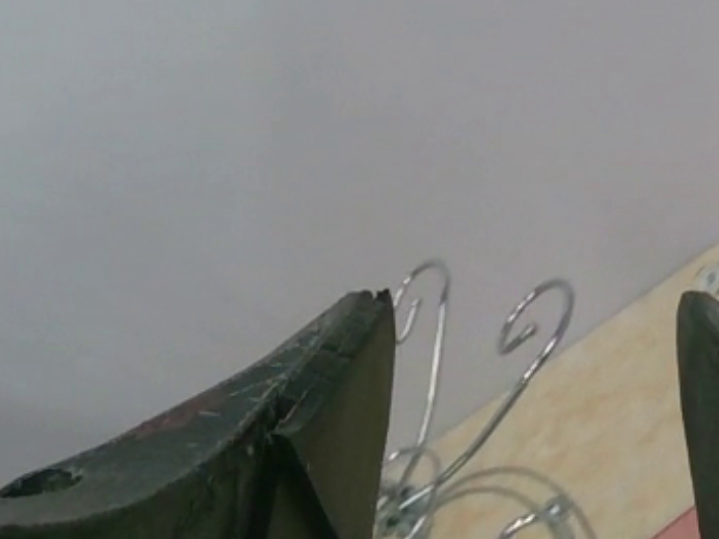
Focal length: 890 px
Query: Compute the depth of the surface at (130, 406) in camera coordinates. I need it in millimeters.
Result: 959 millimetres
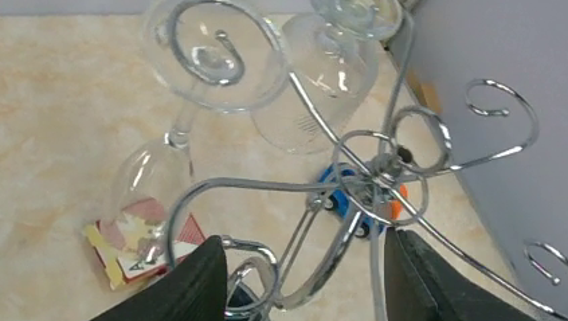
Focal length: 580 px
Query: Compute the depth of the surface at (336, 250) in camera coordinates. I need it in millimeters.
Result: 304 millimetres
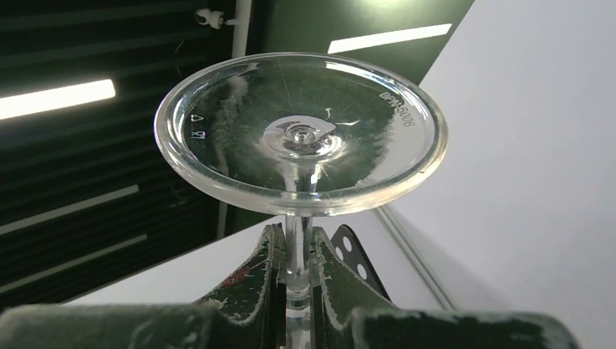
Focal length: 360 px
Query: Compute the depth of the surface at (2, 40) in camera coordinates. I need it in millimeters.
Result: 1328 millimetres
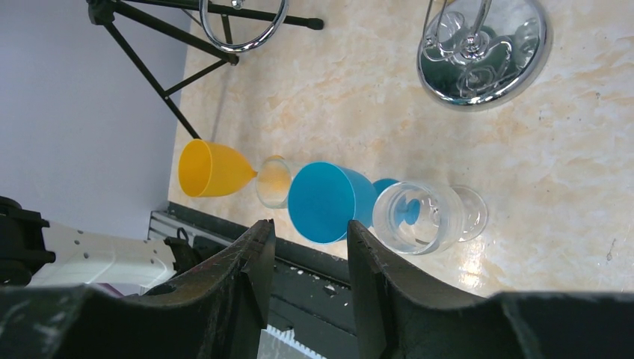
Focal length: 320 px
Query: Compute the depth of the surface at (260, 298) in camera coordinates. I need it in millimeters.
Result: 109 millimetres
